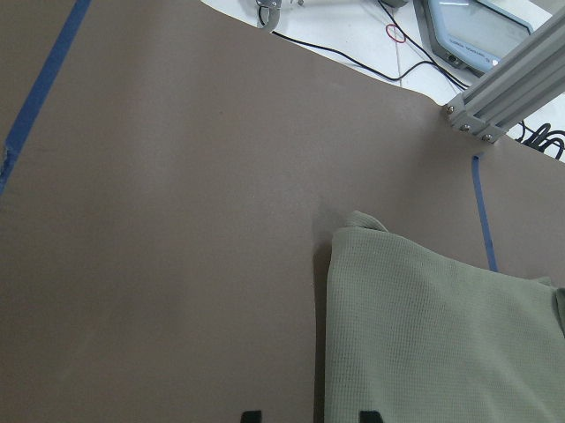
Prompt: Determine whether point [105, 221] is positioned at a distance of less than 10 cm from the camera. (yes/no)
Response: no

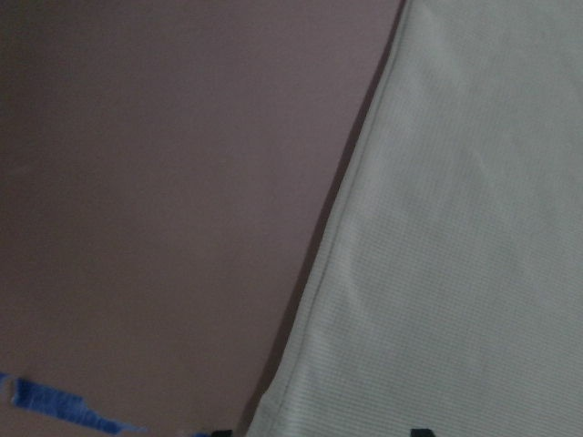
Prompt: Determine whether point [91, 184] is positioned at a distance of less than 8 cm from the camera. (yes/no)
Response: no

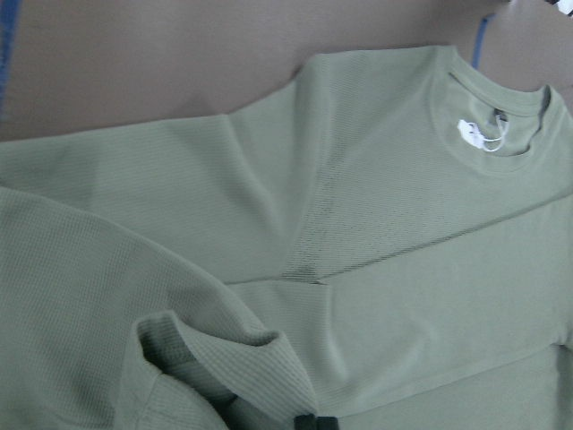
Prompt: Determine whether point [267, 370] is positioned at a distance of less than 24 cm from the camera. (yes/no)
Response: yes

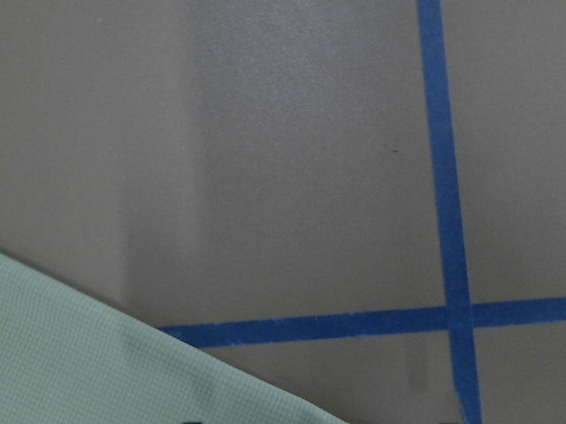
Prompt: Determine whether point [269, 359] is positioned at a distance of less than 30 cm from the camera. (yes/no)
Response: yes

